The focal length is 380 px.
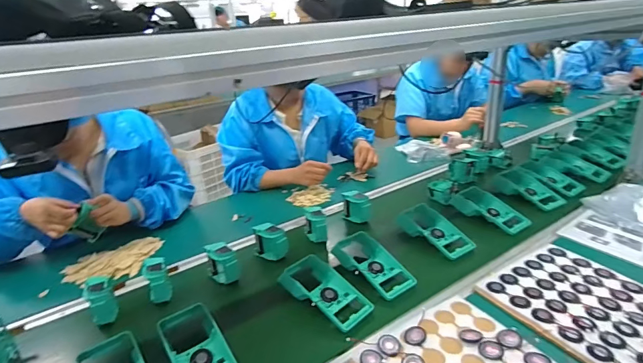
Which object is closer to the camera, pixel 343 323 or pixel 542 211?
pixel 343 323

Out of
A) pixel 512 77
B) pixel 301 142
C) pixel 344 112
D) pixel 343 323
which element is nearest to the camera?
pixel 343 323

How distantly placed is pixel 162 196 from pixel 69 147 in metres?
0.265

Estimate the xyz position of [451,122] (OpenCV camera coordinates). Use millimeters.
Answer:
(569, -259, 1650)

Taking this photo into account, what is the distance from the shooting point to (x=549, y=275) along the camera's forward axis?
734mm

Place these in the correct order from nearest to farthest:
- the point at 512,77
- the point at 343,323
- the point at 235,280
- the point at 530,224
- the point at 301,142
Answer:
the point at 343,323 < the point at 235,280 < the point at 530,224 < the point at 301,142 < the point at 512,77

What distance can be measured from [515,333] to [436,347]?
0.135 m

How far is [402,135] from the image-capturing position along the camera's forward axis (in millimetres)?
2093

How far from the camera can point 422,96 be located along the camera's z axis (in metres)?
1.859

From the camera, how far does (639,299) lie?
2.194 ft

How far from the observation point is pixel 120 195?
1042mm

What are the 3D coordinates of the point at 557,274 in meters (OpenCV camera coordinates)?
(0.464, 0.183, 0.739)

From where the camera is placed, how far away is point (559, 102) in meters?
2.214

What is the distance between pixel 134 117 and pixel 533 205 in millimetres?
1163

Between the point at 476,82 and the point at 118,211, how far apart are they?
5.611 ft

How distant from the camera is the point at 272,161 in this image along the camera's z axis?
52.17 inches

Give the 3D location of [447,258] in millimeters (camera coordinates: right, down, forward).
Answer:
(280, 170, 836)

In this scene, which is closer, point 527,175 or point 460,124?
point 527,175

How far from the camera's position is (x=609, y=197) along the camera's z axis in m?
0.991

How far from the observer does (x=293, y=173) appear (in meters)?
1.234

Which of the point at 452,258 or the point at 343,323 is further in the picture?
the point at 452,258

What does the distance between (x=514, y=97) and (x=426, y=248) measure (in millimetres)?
1747

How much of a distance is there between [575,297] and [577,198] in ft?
1.712
